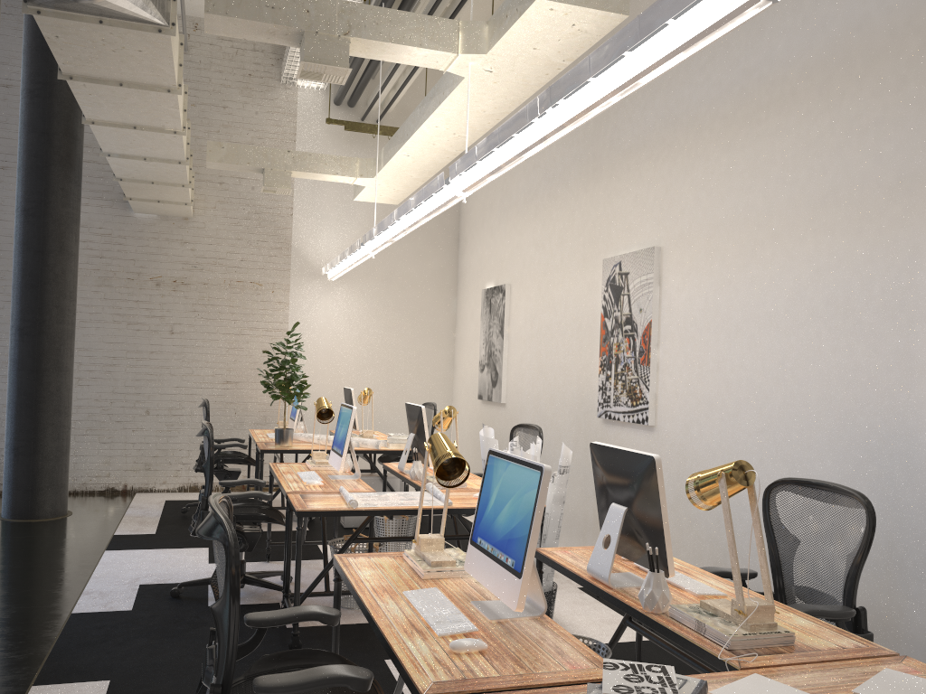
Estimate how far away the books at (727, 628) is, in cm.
238.5
